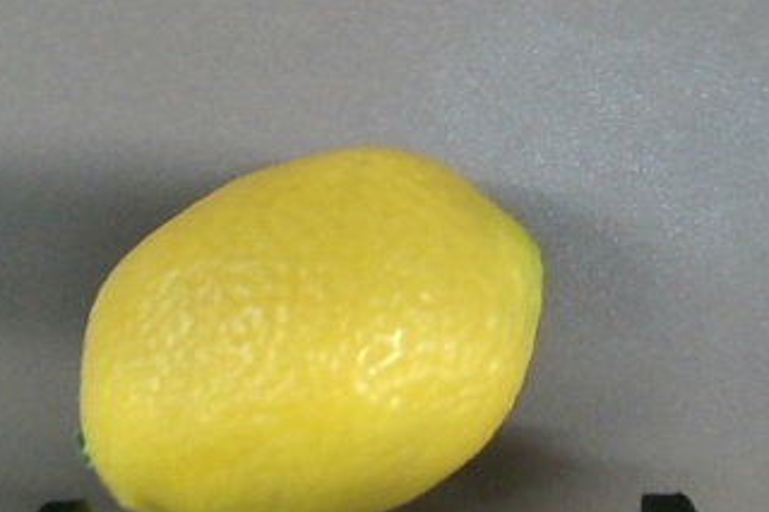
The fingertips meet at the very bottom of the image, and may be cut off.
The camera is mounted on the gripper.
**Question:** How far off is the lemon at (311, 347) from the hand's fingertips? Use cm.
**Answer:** 4.6 centimeters

